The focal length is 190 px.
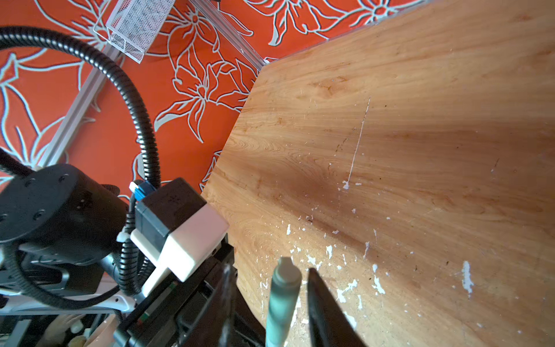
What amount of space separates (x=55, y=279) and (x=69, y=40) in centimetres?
19.6

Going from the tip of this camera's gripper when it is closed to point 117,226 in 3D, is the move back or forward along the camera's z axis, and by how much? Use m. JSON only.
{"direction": "forward", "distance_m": 0.071}

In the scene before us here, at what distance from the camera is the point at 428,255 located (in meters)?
0.230

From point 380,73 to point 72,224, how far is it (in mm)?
480

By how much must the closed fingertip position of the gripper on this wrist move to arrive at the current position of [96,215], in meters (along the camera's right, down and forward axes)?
(-0.135, -0.016, 0.057)

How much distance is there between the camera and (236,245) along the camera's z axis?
1.612 ft

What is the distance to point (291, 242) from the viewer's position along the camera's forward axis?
37.7 centimetres

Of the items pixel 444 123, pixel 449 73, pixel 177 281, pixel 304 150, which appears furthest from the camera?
pixel 304 150

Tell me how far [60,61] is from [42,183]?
61.9cm

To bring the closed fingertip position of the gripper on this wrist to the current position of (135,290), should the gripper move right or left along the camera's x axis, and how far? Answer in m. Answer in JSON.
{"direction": "left", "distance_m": 0.101}

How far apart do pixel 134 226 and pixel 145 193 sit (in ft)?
0.080

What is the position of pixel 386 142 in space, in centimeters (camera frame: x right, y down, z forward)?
(19.1, -4.0, 32.1)

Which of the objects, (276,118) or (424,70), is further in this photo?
(276,118)

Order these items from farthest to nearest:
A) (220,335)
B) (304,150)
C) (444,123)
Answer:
(304,150)
(444,123)
(220,335)

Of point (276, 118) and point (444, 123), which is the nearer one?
point (444, 123)

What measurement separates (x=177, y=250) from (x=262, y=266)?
1.112 ft

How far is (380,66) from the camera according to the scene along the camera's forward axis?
38.9 centimetres

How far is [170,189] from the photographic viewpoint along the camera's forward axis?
0.373 ft

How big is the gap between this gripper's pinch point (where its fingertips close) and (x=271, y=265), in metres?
0.322

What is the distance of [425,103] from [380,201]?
0.526 ft

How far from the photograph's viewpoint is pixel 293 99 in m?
0.564

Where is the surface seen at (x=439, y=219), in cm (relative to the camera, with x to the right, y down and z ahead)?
(20.5, 5.9, 23.7)

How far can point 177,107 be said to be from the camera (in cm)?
70.8

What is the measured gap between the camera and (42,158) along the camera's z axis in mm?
527

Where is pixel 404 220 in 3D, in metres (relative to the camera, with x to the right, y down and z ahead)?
(0.180, 0.066, 0.260)

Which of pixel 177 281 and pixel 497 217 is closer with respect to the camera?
pixel 177 281

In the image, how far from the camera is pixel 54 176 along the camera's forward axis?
15.1 cm
